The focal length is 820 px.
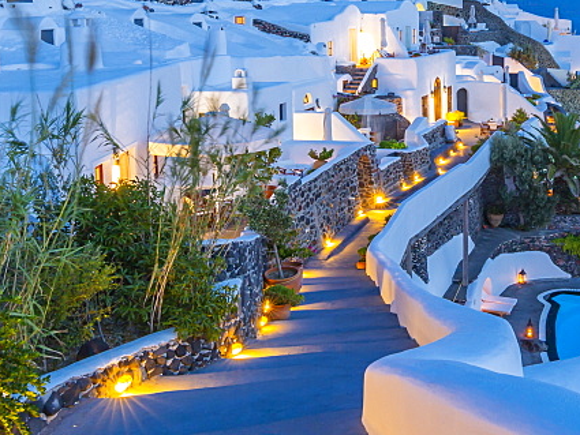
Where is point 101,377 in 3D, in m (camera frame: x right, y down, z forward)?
(-1.25, 1.08, 5.93)

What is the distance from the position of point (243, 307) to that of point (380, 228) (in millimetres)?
6885

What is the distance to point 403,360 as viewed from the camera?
14.0 ft

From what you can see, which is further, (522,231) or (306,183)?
(522,231)

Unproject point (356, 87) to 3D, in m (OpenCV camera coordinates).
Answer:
(1.98, -3.80, 23.95)

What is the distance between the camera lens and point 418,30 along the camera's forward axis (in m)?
32.7

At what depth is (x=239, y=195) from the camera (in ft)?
27.9

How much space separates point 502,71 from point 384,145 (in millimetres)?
12836

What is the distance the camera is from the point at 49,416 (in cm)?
540

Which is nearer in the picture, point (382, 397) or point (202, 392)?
point (382, 397)

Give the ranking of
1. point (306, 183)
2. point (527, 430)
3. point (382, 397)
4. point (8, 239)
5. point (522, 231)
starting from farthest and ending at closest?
point (522, 231)
point (306, 183)
point (8, 239)
point (382, 397)
point (527, 430)

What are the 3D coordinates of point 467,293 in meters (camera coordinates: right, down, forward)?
(3.36, 1.45, 15.33)

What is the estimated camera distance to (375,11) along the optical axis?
28895 mm

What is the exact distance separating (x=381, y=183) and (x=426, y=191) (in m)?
1.81

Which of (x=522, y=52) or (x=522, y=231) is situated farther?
(x=522, y=52)

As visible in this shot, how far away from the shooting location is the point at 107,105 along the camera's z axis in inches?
469

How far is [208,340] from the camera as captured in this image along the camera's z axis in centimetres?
698

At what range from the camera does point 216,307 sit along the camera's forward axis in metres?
6.88

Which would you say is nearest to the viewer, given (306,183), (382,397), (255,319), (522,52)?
(382,397)

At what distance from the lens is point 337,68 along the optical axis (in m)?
25.3

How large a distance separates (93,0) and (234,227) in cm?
1515

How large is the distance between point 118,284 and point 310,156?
840 cm

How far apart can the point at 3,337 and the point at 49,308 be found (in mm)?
1407
